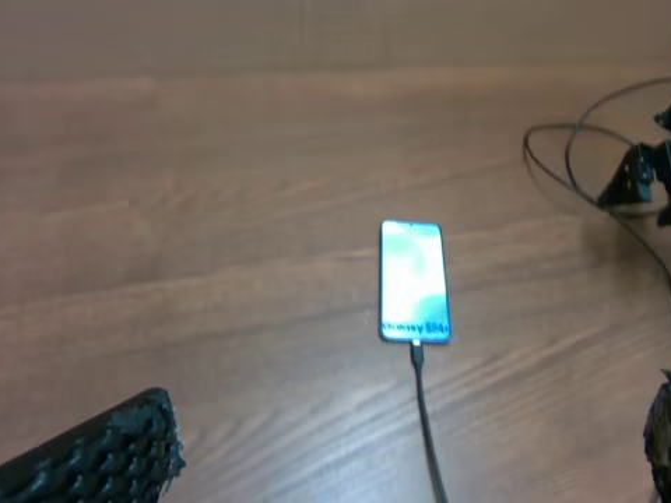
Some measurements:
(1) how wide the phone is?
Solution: ~2.9 in
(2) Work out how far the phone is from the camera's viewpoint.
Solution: ~19.2 in
